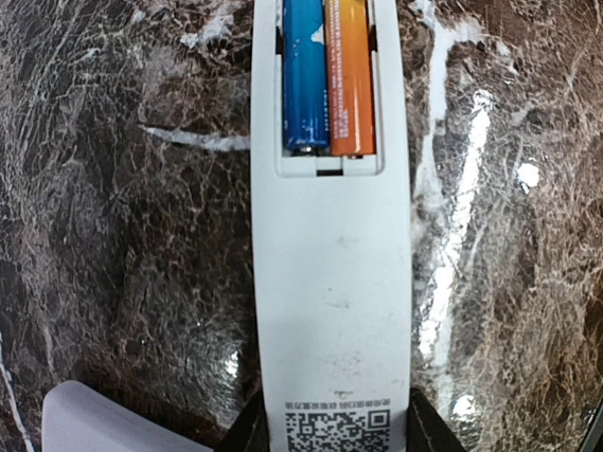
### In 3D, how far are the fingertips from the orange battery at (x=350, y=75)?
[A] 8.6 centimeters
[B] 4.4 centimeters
A

